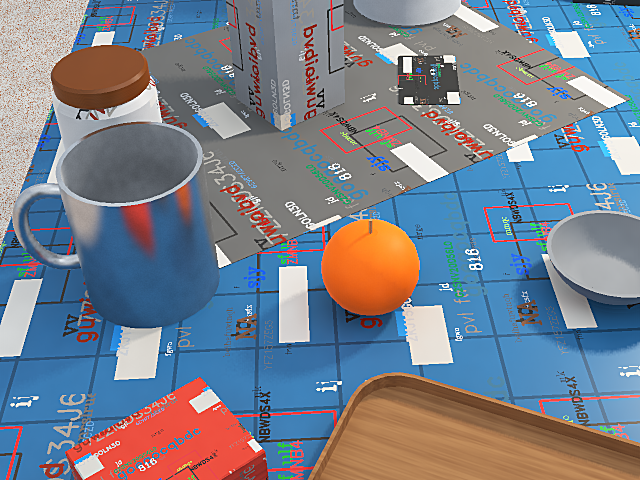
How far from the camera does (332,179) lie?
700mm

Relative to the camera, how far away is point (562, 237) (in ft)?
2.003

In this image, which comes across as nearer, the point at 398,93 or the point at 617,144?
the point at 617,144

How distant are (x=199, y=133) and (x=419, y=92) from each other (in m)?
0.198

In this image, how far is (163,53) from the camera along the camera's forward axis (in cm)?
86.4

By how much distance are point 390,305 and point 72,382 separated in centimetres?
20.2

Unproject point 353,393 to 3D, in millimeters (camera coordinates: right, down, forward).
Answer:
(19, 89, 519)

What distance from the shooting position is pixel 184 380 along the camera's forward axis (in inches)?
21.57

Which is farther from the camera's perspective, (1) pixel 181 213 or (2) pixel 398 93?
(2) pixel 398 93

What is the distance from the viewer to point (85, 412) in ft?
1.744

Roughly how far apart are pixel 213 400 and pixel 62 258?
16.5cm

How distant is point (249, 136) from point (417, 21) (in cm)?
24.1

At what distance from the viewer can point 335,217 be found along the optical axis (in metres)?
0.663

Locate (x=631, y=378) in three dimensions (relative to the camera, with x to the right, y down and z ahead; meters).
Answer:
(0.188, 0.083, 0.538)

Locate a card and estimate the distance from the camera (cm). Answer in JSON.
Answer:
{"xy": [428, 80], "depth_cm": 80.8}

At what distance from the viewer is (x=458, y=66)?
2.714ft

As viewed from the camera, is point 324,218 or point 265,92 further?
point 265,92

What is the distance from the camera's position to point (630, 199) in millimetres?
670
